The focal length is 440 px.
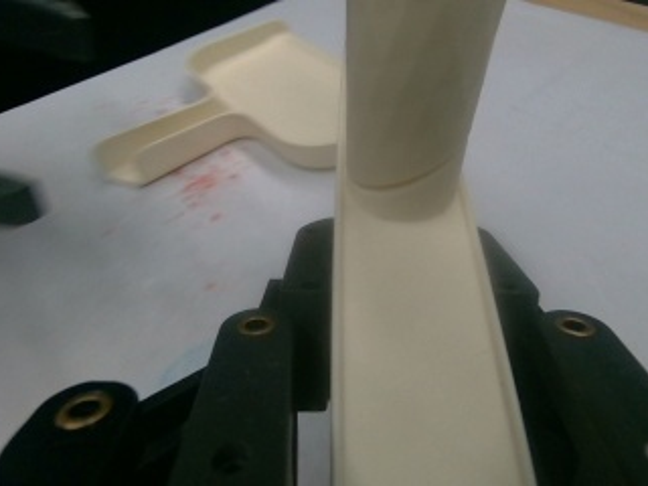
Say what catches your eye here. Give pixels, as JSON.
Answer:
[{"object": "handle", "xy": [422, 82]}]

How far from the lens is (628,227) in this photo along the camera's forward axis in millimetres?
198

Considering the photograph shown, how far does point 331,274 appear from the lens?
8.7 centimetres

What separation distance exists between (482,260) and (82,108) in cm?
33.8

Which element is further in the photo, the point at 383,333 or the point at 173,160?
the point at 173,160

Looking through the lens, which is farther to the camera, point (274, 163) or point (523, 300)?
point (274, 163)

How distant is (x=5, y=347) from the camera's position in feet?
0.658

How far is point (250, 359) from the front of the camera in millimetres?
65

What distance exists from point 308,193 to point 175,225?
72 millimetres

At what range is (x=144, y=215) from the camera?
246 millimetres

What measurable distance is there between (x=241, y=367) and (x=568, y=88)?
0.988 feet

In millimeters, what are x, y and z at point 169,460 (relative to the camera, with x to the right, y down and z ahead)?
(-22, 31, 65)

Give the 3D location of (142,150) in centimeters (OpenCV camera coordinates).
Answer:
(-10.0, -5.1, 25.0)

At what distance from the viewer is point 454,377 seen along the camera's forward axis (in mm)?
68

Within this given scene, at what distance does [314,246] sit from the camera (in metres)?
0.097

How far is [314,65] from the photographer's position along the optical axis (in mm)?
334

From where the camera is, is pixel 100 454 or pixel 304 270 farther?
pixel 304 270
